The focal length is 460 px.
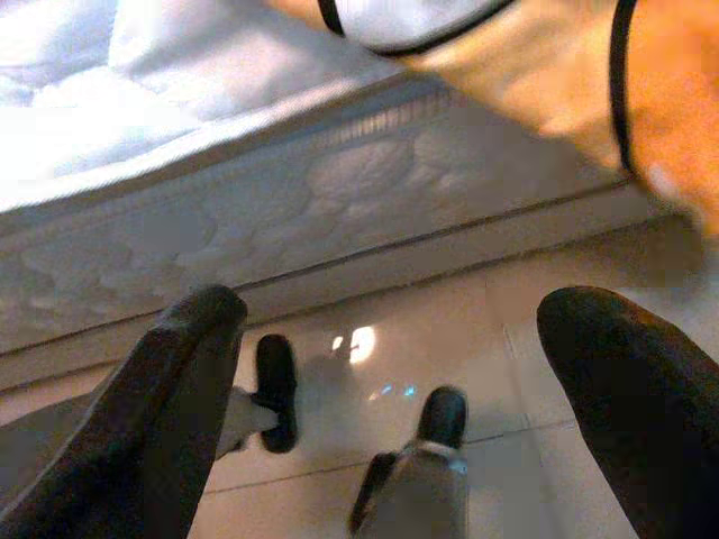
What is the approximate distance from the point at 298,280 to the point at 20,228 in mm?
253

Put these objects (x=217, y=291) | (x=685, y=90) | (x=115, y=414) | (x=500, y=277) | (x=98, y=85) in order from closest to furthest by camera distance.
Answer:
(x=115, y=414)
(x=217, y=291)
(x=685, y=90)
(x=98, y=85)
(x=500, y=277)

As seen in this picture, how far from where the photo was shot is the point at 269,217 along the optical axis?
298 mm

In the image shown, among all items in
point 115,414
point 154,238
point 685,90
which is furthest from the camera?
point 154,238

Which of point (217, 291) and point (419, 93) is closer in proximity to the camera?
point (217, 291)

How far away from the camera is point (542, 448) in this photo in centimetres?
63.9

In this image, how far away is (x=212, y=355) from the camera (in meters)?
0.080

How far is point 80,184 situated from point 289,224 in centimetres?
12.8

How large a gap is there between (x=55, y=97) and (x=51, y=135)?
18mm

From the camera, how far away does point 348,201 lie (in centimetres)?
30.1

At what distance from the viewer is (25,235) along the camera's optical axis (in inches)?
9.98

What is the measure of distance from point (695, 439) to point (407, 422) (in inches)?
25.97

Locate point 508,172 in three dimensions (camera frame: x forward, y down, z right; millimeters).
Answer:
(307, -63, 100)

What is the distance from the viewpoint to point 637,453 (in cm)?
7.2

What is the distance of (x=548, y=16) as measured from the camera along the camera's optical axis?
16.2 centimetres

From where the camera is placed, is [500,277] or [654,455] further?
[500,277]

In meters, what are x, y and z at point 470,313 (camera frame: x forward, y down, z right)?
(0.693, 0.074, 0.168)

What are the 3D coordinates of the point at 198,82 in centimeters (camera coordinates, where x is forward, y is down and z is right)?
(19.7, -8.0, -7.0)

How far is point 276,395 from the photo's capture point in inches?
25.18

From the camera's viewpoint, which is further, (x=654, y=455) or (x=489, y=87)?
(x=489, y=87)

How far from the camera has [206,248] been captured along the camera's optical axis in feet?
1.055

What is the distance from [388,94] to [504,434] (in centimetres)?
58.3

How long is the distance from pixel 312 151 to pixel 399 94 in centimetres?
5.7
